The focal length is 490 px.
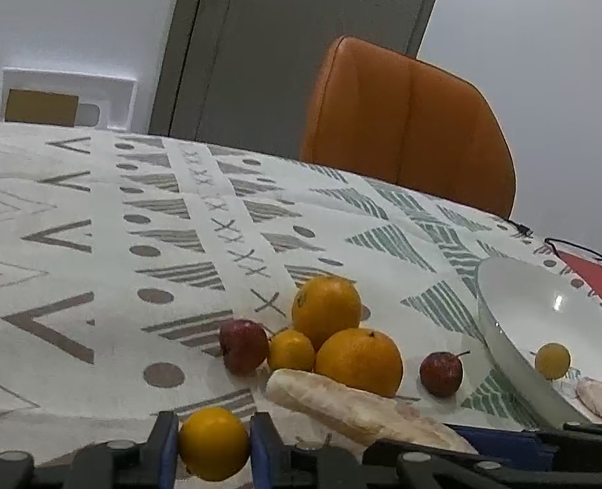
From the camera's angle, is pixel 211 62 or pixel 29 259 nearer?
pixel 29 259

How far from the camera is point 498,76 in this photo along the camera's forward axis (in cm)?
137.2

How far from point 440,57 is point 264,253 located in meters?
1.580

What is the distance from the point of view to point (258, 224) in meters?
0.360

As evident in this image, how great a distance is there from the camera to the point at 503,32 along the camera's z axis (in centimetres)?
134.3

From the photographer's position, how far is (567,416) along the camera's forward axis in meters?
0.233

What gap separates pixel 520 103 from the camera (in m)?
1.285

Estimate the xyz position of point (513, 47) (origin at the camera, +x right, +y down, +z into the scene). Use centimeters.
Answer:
(66.0, -60.4, 130.7)

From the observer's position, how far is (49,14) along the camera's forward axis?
1.320 metres

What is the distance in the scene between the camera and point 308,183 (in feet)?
1.563

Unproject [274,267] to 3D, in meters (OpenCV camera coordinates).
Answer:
(-0.017, 0.014, 0.304)

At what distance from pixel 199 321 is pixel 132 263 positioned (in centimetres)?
5.8

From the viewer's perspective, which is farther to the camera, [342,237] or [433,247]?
[433,247]

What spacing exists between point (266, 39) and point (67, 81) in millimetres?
681

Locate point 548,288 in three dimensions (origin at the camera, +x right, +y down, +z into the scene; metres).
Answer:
(0.217, 0.031, 0.387)

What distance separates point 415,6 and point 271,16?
0.557 meters

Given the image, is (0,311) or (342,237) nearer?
(0,311)

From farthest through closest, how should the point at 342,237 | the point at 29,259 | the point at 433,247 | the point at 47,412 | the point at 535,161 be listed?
the point at 535,161 → the point at 433,247 → the point at 342,237 → the point at 29,259 → the point at 47,412

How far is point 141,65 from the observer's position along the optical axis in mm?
1507

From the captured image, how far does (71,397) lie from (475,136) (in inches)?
34.79

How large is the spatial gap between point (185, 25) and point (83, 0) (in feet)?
1.145

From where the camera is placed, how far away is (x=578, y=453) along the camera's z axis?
159 mm

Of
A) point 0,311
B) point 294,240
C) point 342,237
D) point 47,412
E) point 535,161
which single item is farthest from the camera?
point 535,161
